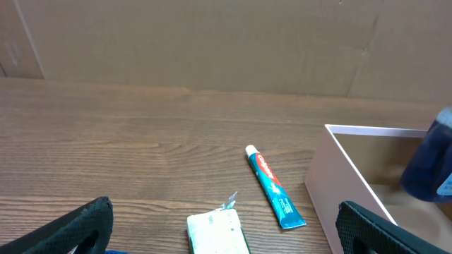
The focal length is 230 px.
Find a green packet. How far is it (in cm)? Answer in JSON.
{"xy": [214, 226], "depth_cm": 24.0}
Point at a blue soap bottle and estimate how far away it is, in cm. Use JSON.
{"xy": [426, 180], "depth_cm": 25.0}
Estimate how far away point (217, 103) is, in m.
0.54
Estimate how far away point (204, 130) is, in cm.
44.3
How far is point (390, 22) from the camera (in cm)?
53.4
